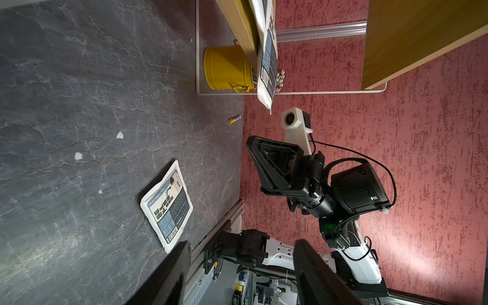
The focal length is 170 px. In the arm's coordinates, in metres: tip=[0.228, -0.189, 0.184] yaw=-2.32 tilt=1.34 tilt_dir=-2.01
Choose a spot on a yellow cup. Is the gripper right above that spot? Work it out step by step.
Yellow cup: pixel (227, 68)
Spot straight below the gripper: (28, 210)
Gap right in the image ≈ 0.309 m
Gap up in the image ≈ 0.176 m
Image right, in the arm's axes = (cos(yaw), sin(yaw)) = (cos(-2.32), sin(-2.32)) = (-0.681, -0.732)
Image up, in the arm's axes = (-sin(yaw), cos(yaw)) = (0.732, -0.681)
Move = gap right × image right + gap up × image up = 0.309 × (-0.681, -0.732) + 0.176 × (0.732, -0.681) = (-0.082, -0.346) m
Target = tip + move = (0.228, -0.189) + (-0.082, -0.346) = (0.146, -0.535) m
Distance to move = √((-0.082)² + (-0.346)²) = 0.356 m
Lined up (within 0.02 m)? 0.356 ≥ 0.02, so no
